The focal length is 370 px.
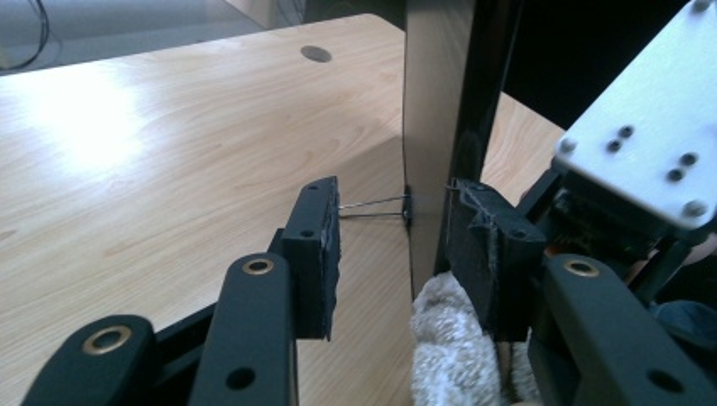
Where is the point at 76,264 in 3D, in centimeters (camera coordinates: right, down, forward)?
(-20.0, 4.4, 25.9)

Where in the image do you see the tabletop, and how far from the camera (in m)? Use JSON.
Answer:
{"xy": [110, 127], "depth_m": 0.353}

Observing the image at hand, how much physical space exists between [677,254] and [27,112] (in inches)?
19.38

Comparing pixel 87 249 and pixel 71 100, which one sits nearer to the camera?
pixel 87 249

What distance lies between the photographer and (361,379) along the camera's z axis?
10.19 inches

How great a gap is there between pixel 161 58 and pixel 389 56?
35.1cm

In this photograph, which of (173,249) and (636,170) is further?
(173,249)

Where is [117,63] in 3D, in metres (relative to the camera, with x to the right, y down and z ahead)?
(-0.278, -0.161, 0.421)

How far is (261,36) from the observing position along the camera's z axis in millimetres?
556

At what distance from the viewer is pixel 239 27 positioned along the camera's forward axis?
1895mm

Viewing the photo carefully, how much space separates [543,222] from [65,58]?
176.9cm

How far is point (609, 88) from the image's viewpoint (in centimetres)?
15.7

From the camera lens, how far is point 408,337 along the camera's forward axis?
0.951 ft

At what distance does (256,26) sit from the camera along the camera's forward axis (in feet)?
6.469

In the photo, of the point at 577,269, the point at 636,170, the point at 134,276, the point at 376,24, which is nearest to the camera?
the point at 577,269

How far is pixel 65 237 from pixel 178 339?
0.897ft

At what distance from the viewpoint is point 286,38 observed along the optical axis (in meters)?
0.571

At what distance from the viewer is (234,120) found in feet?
1.335
